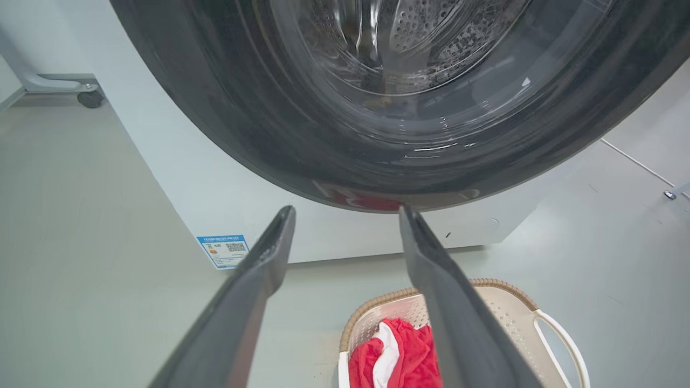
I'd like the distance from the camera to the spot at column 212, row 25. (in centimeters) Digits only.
17.7
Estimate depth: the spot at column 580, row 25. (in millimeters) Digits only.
237
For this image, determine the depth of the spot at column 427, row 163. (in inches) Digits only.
11.7
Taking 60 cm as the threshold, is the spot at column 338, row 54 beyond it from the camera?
No.
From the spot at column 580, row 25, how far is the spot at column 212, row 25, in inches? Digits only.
12.8
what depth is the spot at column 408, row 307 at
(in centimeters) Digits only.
39.5
